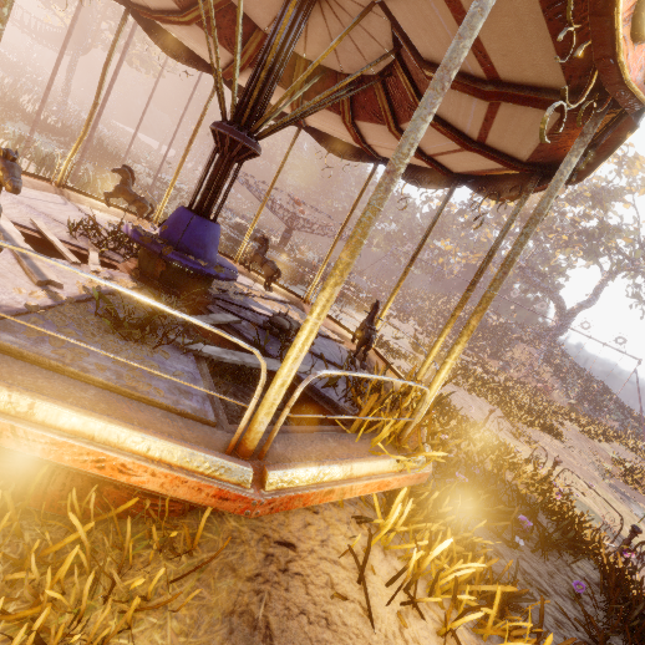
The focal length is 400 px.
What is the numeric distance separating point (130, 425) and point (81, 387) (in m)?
0.46

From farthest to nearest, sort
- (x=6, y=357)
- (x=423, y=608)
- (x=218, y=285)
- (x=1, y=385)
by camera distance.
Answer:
(x=218, y=285) → (x=423, y=608) → (x=6, y=357) → (x=1, y=385)

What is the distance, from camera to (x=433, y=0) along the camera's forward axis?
9.65ft

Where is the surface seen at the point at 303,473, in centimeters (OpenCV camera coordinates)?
(-12, 93, 250)

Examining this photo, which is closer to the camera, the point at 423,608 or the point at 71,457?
the point at 71,457

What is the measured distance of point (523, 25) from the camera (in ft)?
9.27

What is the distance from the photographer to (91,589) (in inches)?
80.9

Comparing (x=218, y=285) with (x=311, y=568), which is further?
(x=218, y=285)

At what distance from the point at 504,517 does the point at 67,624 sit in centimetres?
593

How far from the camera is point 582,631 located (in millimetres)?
4543

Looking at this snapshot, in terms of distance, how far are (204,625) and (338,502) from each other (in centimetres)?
146

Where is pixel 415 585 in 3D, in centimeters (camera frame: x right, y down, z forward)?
(60, 173, 275)

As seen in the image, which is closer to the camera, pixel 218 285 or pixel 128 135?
pixel 218 285

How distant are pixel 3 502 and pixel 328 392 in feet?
9.55

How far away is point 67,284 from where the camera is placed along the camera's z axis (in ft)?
12.0

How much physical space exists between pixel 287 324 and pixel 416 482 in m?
2.44

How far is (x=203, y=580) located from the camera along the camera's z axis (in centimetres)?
231

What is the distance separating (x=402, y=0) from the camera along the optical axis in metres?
3.16

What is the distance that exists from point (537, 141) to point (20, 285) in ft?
17.2

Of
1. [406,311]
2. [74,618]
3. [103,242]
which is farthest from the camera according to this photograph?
[406,311]

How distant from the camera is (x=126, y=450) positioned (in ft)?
6.52

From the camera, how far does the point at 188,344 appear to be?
3.61 metres

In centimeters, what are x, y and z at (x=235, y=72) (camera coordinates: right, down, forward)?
(-100, -289, 441)
